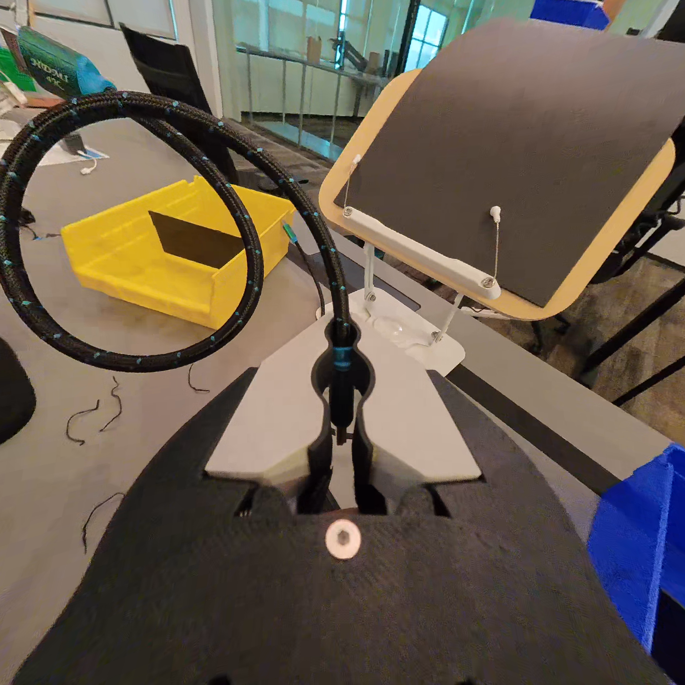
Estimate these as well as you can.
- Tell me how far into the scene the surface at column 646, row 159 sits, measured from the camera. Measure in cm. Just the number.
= 28.4
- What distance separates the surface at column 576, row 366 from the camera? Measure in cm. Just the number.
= 167.3
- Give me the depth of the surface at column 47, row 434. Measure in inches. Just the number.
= 11.4
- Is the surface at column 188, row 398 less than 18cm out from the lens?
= No
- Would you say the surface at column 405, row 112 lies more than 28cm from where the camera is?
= Yes
